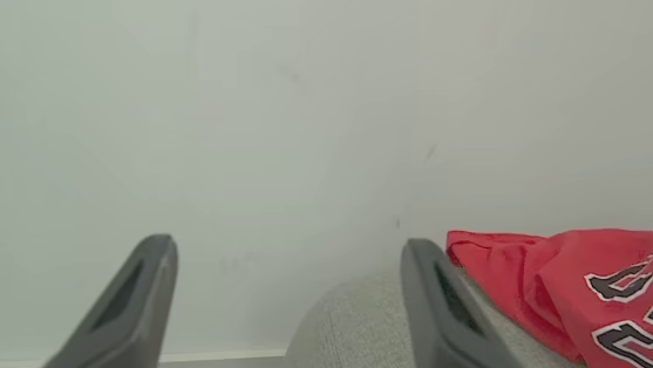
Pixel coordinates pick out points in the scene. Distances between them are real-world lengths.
- measured distance the spot at (109, 136) to the spot at (253, 62): 0.174m
- the spot at (192, 84) z-depth: 0.601m
- sensor-to-spot at (253, 62) distance: 0.603m
- the spot at (38, 271) distance from lens: 0.655m
